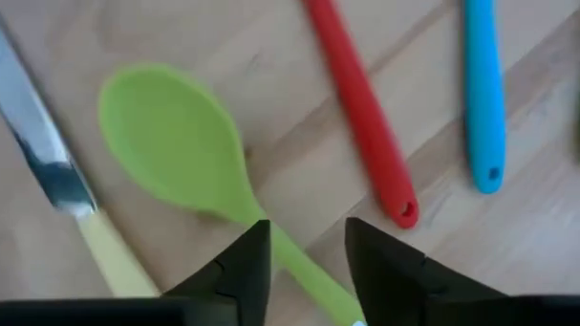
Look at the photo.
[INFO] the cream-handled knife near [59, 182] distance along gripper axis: 1 in
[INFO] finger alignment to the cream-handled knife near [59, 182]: 4 in to the left and 0 in up
